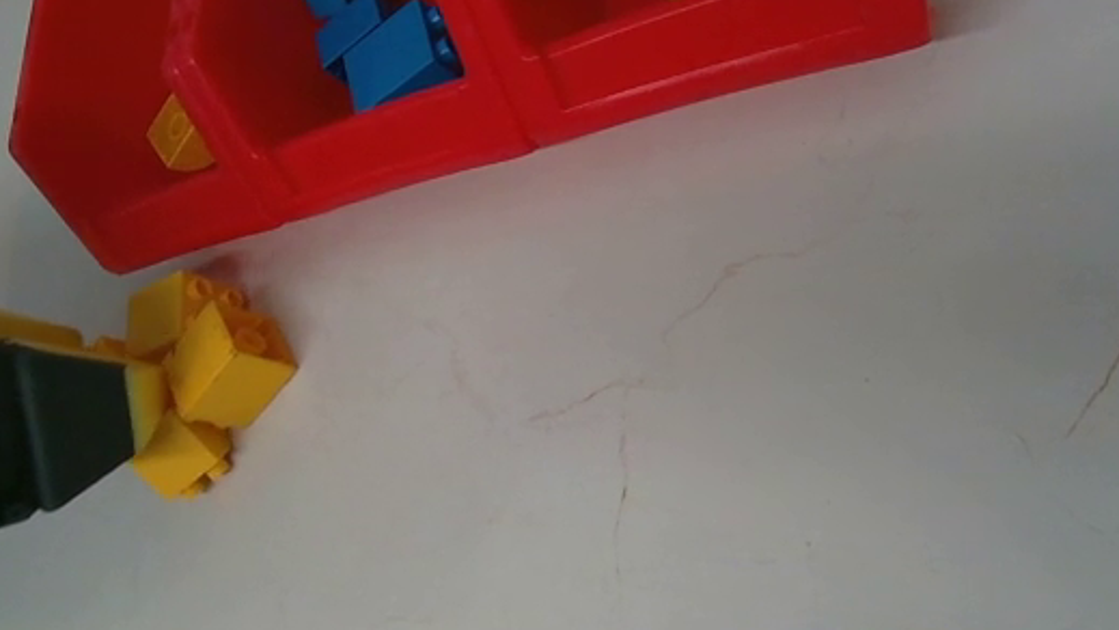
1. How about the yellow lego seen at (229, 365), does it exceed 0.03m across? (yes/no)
Yes
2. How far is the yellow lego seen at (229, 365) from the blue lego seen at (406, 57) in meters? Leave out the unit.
0.135
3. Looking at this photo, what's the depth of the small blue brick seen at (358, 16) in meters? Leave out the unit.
0.323
